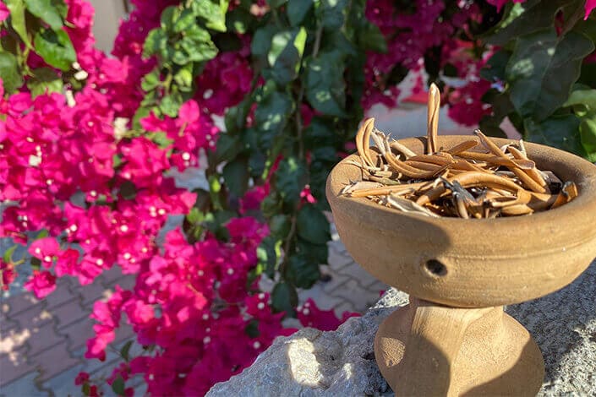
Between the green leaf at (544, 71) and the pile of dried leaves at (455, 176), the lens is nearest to the pile of dried leaves.
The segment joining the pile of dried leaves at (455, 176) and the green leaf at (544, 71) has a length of 164 mm.
